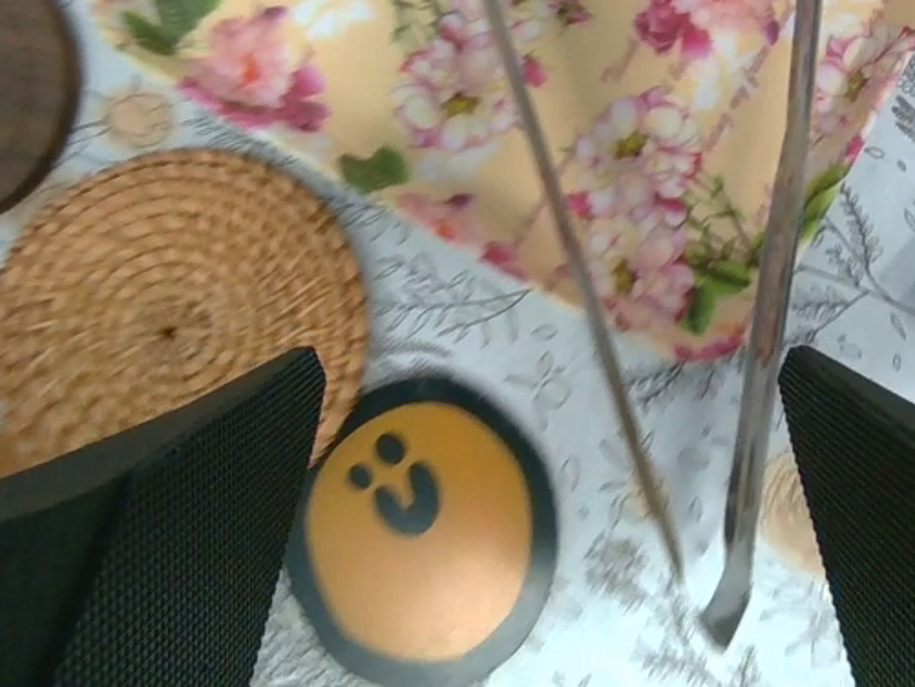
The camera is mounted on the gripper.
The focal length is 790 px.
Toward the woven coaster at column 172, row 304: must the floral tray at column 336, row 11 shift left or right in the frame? Left
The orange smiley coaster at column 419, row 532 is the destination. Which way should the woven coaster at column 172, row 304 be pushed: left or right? Right
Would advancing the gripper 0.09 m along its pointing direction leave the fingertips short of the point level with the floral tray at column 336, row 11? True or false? True
